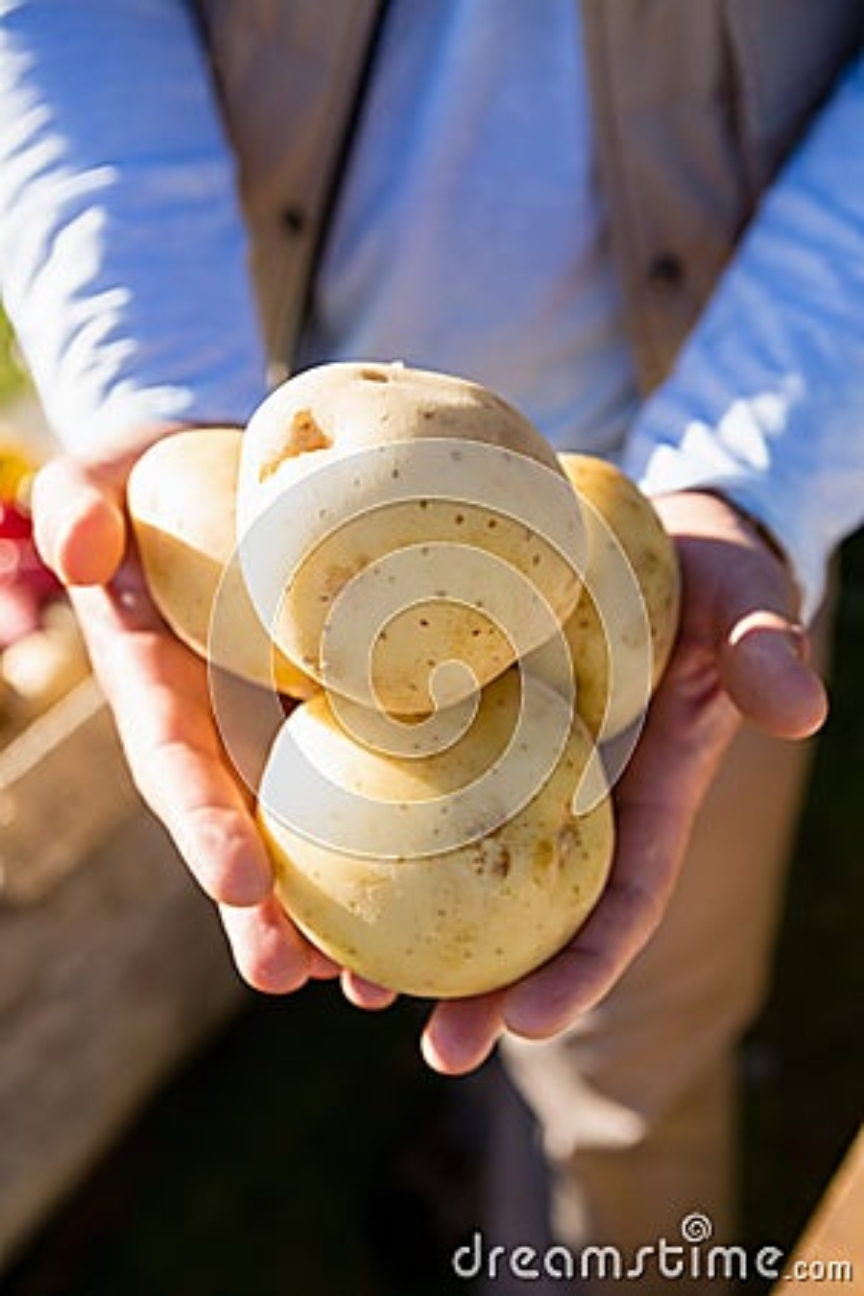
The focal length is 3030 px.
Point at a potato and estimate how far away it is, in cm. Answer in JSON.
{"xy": [439, 836], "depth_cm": 70.3}
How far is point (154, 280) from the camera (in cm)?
82.8
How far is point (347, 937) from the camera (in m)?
0.711
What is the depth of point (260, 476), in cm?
70.0
